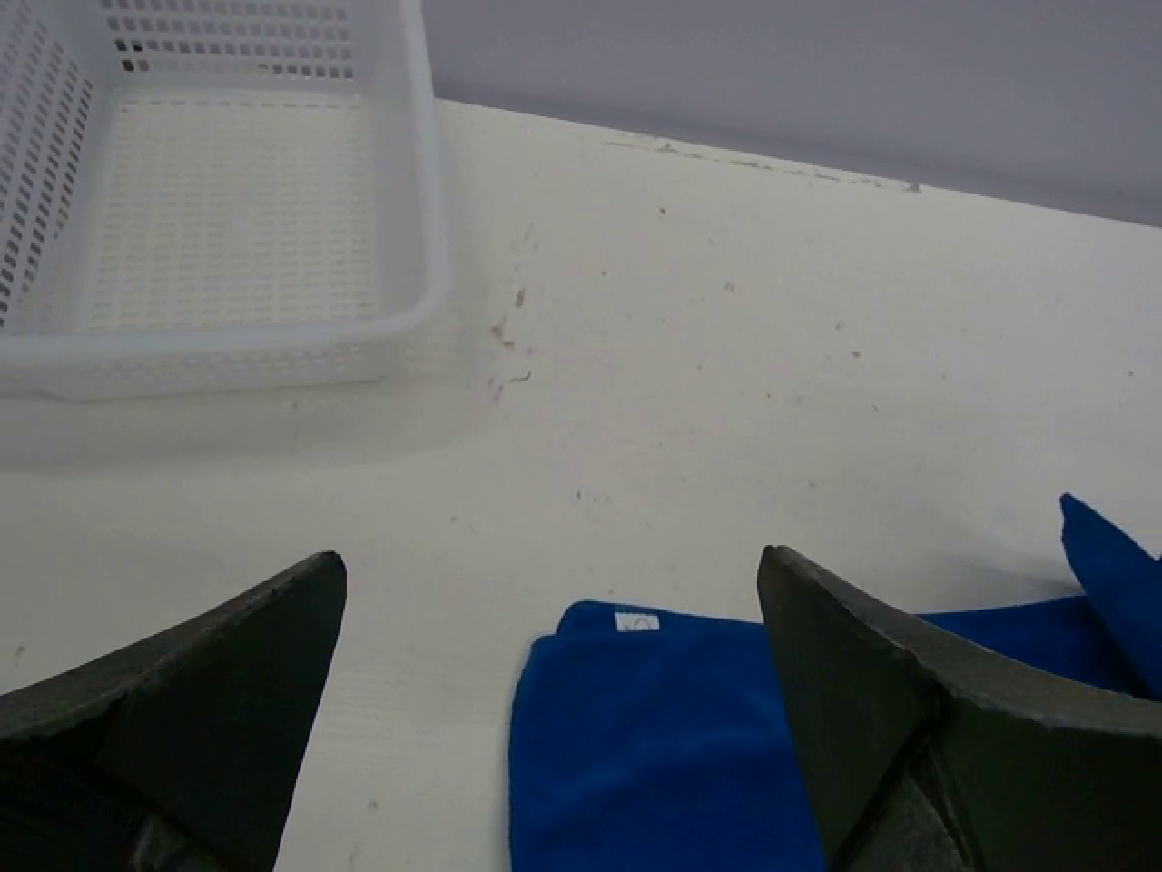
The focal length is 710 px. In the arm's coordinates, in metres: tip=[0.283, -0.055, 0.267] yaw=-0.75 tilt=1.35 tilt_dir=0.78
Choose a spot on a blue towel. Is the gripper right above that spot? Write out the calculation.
Blue towel: pixel (650, 754)
Going straight down, the gripper lands at: (496, 722)
Gap right in the picture: about 0.081 m
Gap up in the picture: about -0.016 m
Picture right, in the arm's axes = (cos(yaw), sin(yaw)) = (cos(-0.75), sin(-0.75)) = (0.732, -0.682)
Picture up, in the arm's axes = (-sin(yaw), cos(yaw)) = (0.682, 0.732)
Move = gap right * picture right + gap up * picture up = 0.081 * (0.732, -0.682) + (-0.016) * (0.682, 0.732) = (0.048, -0.067) m
New position = tip + move = (0.283, -0.055) + (0.048, -0.067) = (0.331, -0.122) m
Length of the move = sqrt(0.048^2 + (-0.067)^2) = 0.082 m
Lined up (within 0.02 m)? 0.082 >= 0.02, so no
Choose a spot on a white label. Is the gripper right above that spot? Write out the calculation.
White label: pixel (630, 622)
Going straight down, the gripper lands at: (496, 722)
Gap right in the picture: about 0.073 m
Gap up in the picture: about 0.055 m
Picture right, in the arm's axes = (cos(yaw), sin(yaw)) = (cos(-0.75), sin(-0.75)) = (0.732, -0.682)
Picture up, in the arm's axes = (-sin(yaw), cos(yaw)) = (0.682, 0.732)
Move = gap right * picture right + gap up * picture up = 0.073 * (0.732, -0.682) + 0.055 * (0.682, 0.732) = (0.091, -0.010) m
New position = tip + move = (0.283, -0.055) + (0.091, -0.010) = (0.374, -0.065) m
Length of the move = sqrt(0.091^2 + (-0.010)^2) = 0.092 m
Lined up (within 0.02 m)? 0.092 >= 0.02, so no
